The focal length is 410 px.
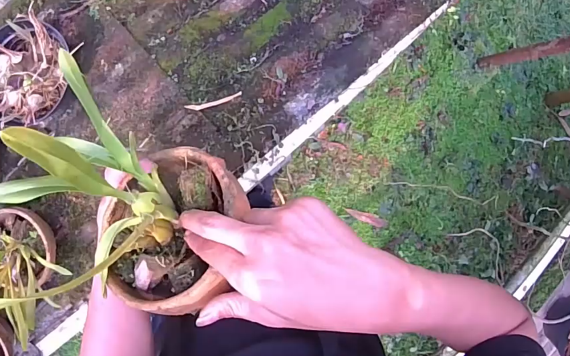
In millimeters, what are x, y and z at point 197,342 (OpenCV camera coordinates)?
(-91, 185, 425)

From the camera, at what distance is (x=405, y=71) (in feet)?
4.823

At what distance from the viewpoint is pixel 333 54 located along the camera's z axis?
2.532ft

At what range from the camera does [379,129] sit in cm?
147.4

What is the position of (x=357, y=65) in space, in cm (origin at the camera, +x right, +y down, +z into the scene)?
(14.8, -21.4, 77.1)

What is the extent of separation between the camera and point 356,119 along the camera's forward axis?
4.762 feet

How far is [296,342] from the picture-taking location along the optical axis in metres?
0.375

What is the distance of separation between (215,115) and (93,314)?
42.7 cm

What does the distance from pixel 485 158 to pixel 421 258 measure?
501mm

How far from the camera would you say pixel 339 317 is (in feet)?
0.854

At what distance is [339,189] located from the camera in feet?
4.784

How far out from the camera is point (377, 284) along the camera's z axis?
26.5 centimetres

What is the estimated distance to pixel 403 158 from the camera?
4.942 feet

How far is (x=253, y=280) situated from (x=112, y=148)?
0.481ft

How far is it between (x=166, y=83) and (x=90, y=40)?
17.0cm

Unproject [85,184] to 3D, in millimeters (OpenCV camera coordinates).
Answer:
(-136, 4, 258)

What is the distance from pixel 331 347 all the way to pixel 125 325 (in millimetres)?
216
